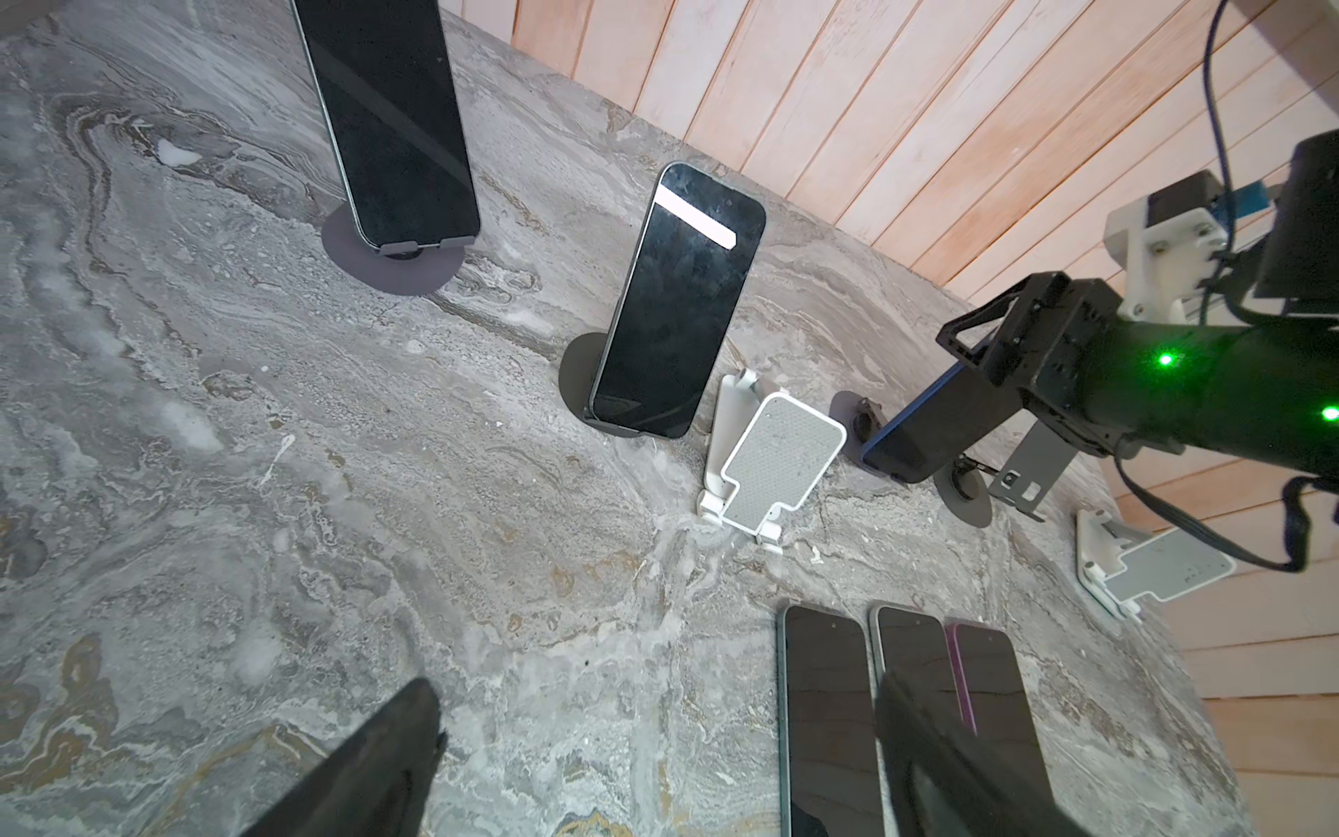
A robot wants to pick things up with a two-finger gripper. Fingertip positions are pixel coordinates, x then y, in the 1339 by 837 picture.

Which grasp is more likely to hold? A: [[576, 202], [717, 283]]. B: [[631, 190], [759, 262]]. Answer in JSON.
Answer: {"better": "B", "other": "slips"}

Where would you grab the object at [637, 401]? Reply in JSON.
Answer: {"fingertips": [[628, 209], [756, 271]]}

